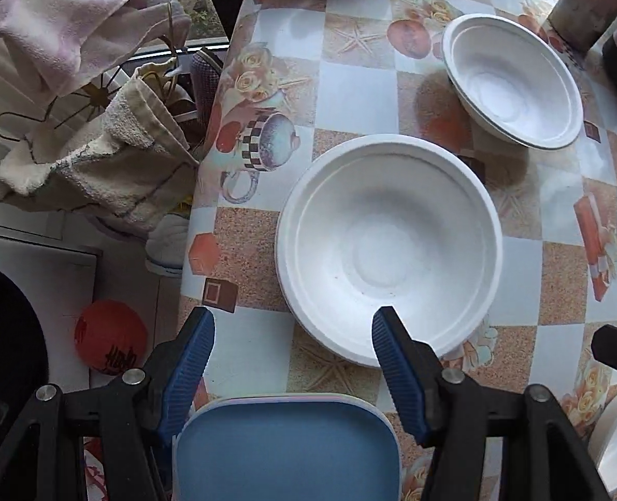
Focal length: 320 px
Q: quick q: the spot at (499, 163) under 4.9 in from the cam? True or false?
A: False.
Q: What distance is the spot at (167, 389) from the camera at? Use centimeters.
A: 7.2 cm.
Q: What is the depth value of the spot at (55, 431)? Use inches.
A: 1.9 in.
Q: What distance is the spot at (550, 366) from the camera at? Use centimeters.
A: 19.0 cm.
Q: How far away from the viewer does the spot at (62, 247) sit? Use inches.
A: 24.1 in.
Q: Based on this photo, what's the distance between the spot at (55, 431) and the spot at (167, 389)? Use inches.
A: 1.3 in.
